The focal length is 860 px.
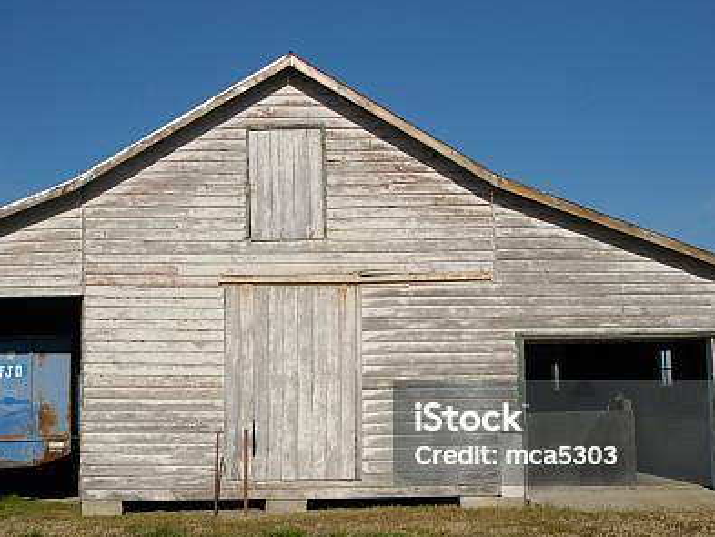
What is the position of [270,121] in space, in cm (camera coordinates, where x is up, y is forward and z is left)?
(242, 1424, 144)

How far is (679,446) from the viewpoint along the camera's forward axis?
17.7 m

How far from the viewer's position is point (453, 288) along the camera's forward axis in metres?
14.2

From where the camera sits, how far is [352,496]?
44.6ft

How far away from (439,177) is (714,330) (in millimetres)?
5167

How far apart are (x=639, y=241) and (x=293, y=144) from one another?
19.2 feet

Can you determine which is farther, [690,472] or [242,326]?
[690,472]

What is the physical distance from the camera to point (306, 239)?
13992mm

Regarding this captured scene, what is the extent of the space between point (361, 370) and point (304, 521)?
8.48ft

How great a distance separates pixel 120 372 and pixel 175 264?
1.92 m

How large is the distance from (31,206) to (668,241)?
10.2 m

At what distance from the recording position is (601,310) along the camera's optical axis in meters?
14.4

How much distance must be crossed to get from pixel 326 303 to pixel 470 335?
2401 millimetres

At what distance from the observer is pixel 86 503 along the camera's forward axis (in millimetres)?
13212

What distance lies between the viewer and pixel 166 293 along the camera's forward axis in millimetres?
13664

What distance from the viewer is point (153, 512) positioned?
13467 mm

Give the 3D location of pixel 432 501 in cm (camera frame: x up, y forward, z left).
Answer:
(-388, 1436, -124)

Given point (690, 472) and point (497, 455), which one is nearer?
point (497, 455)

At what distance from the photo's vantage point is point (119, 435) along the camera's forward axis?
13362 millimetres

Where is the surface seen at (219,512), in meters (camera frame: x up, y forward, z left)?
(-3.87, 13.43, 2.19)

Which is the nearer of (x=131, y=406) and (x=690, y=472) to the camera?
(x=131, y=406)
